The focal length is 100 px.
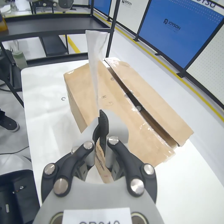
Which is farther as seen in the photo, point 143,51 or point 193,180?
point 143,51

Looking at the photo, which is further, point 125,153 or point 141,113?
point 141,113

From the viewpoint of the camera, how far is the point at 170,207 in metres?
0.30

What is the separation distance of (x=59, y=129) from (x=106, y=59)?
0.29 metres

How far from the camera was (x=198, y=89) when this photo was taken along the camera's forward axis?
2002mm

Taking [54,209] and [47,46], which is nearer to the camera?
[54,209]

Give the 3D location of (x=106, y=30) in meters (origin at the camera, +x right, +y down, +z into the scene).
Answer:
(-0.042, -0.586, 0.708)

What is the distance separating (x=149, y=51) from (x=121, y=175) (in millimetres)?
3057

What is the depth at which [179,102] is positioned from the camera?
1697 millimetres

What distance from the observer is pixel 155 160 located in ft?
0.61

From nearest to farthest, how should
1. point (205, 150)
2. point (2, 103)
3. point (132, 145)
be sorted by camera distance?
point (132, 145) → point (2, 103) → point (205, 150)

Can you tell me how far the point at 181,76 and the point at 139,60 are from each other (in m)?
0.95

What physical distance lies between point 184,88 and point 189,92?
0.10 metres

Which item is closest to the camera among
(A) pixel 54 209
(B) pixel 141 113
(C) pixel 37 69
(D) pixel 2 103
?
(A) pixel 54 209

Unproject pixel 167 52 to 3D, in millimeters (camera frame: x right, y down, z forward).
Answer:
(1251, -1339, 2319)

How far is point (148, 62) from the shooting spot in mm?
2243

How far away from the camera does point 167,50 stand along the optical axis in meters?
2.30

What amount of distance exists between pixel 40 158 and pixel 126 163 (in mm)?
337

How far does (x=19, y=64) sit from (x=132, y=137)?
1.05 metres

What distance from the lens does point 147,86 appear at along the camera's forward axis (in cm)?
32.4

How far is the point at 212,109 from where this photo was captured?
1.78 meters

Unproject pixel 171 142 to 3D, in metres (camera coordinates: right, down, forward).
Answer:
(0.120, 0.063, 0.214)

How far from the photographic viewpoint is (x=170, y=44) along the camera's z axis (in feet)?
7.25
